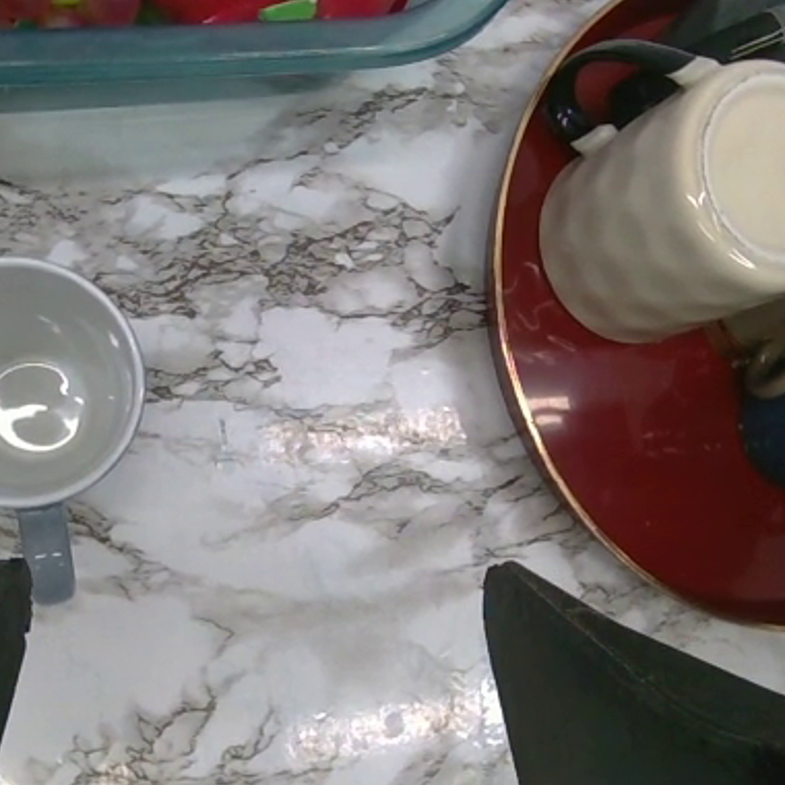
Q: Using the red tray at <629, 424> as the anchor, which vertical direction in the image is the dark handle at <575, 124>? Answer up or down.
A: up
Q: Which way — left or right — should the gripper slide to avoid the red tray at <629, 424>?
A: left
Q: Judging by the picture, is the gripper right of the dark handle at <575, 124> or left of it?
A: left
